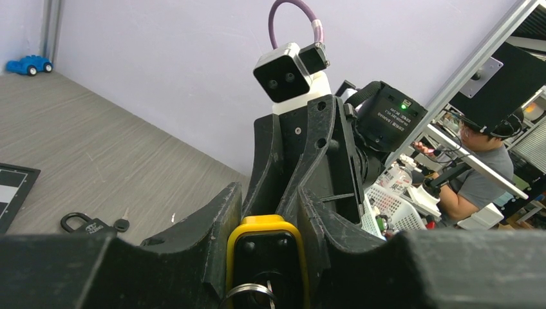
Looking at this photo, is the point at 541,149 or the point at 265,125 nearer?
the point at 265,125

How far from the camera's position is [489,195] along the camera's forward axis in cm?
129.9

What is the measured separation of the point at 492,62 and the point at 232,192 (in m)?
0.945

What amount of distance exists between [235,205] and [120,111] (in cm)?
82.7

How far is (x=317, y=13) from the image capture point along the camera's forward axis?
681 millimetres

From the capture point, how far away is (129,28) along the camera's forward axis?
756 mm

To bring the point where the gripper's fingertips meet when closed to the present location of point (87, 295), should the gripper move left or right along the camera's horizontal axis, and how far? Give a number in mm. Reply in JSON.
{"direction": "left", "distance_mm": 19}

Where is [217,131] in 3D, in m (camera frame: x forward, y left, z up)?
(0.852, 0.171, 0.074)

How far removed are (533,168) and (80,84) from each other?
5115 millimetres

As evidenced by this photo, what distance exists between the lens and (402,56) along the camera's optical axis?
0.698 meters

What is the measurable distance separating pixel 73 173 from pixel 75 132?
0.143 meters

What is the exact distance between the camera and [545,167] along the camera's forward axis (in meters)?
3.770

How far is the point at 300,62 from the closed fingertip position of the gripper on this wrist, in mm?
132

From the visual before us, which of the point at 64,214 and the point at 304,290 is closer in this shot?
the point at 304,290

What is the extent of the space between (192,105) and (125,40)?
0.251m

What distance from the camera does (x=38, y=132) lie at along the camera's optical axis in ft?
1.995

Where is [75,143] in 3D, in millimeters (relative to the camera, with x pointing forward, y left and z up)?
(635, 457, 26)

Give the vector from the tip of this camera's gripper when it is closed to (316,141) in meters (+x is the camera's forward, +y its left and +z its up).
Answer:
(0.052, -0.035, 0.028)

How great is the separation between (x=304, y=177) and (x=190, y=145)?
74.2cm

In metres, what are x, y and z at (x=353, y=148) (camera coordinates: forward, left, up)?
(0.223, -0.064, 0.006)

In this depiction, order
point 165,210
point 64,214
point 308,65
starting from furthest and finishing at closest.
point 165,210 → point 64,214 → point 308,65

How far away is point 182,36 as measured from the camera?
2.448 feet

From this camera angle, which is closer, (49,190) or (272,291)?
(272,291)

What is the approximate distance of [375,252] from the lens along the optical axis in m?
0.042

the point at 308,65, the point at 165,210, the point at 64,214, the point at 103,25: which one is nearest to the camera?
the point at 308,65

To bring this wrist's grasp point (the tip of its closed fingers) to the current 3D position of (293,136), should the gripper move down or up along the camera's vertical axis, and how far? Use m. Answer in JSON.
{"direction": "up", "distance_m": 0.035}

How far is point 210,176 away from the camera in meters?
0.793
